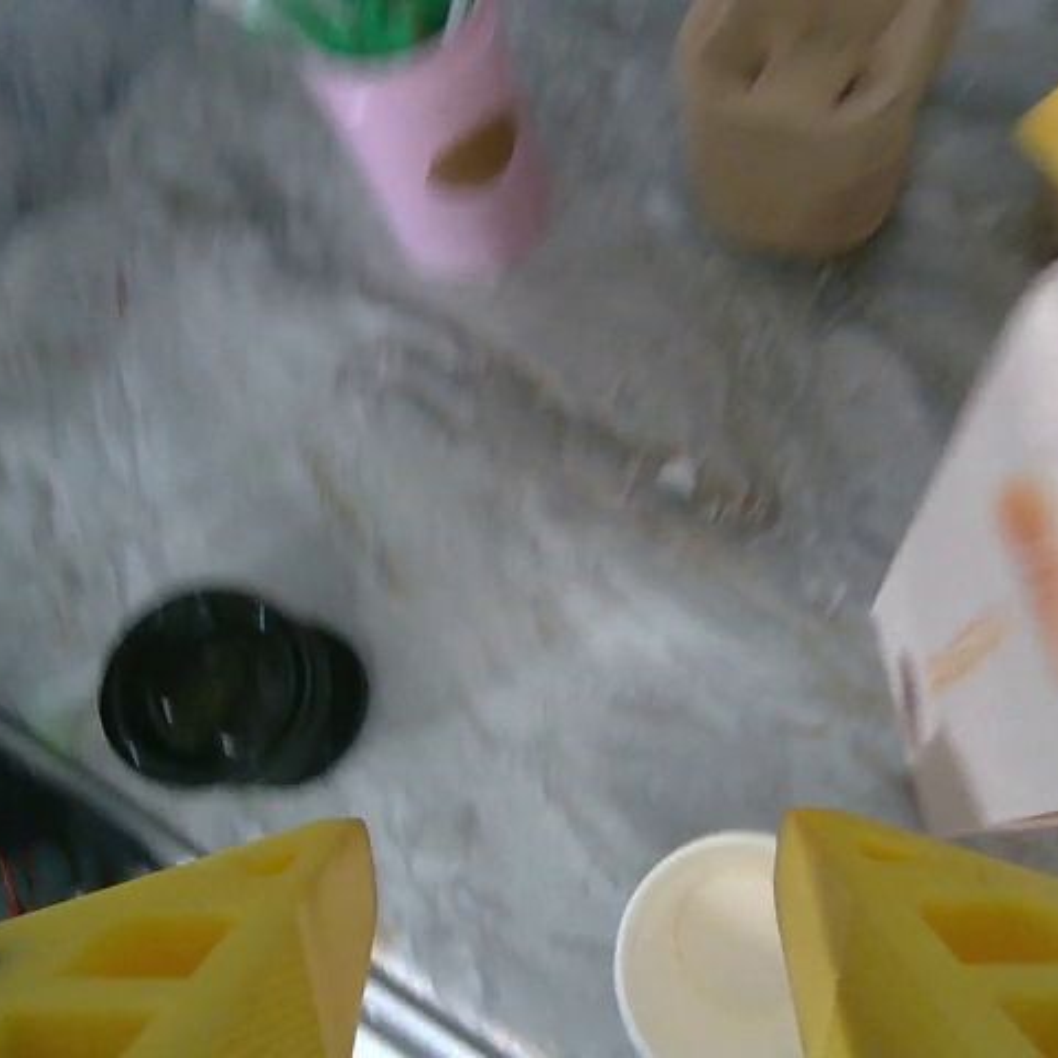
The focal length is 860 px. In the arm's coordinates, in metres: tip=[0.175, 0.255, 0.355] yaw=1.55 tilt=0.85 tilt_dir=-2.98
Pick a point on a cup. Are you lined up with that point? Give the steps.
Cup: at (708, 955)
Going straight down, the gripper lands at: (723, 878)
Gap right in the picture ≈ -0.008 m
Gap up in the picture ≈ -0.033 m
Picture right, in the arm's axes = (cos(yaw), sin(yaw)) = (cos(1.55), sin(1.55)) = (0.021, 1.000)
Picture up, in the arm's axes = (-sin(yaw), cos(yaw)) = (-1.000, 0.021)
Move = gap right · picture right + gap up · picture up = -0.008 · (0.021, 1.000) + (-0.033) · (-1.000, 0.021) = (0.033, -0.009) m
New position = tip + move = (0.175, 0.255) + (0.033, -0.009) = (0.208, 0.246) m
Length of the move = √(0.033² + (-0.009)²) = 0.034 m
Lined up (within 0.02 m)? 0.034 ≥ 0.02, so no
